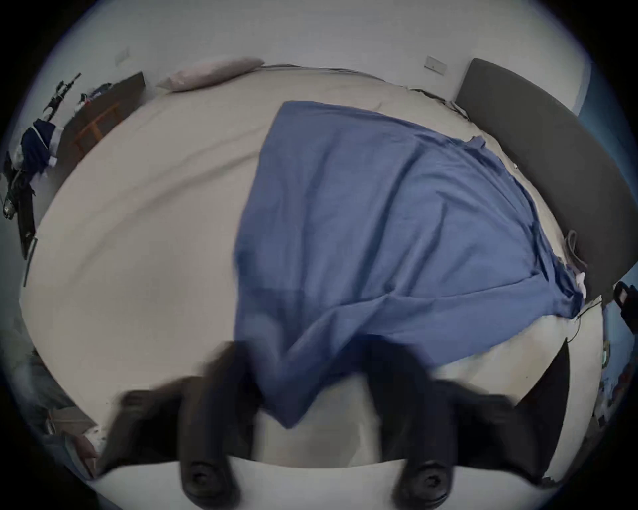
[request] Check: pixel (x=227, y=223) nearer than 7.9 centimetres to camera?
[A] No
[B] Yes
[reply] [A] No
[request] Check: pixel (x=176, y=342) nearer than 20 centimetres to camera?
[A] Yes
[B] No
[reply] [A] Yes
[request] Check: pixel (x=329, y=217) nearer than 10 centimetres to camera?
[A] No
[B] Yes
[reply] [A] No
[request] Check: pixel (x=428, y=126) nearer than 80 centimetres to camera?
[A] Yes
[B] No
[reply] [A] Yes
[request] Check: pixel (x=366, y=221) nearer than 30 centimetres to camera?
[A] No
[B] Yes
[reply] [B] Yes
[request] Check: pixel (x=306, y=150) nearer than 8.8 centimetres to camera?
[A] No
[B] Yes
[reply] [A] No
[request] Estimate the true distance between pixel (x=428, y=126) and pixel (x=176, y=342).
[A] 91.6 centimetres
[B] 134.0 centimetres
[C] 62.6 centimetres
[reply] [C] 62.6 centimetres
